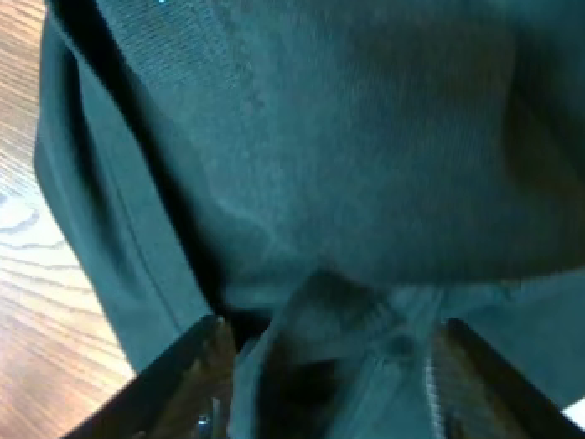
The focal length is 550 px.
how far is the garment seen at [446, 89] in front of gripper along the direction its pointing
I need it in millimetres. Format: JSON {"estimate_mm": 46}
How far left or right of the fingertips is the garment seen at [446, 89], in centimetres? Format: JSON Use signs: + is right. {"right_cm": 2.7}
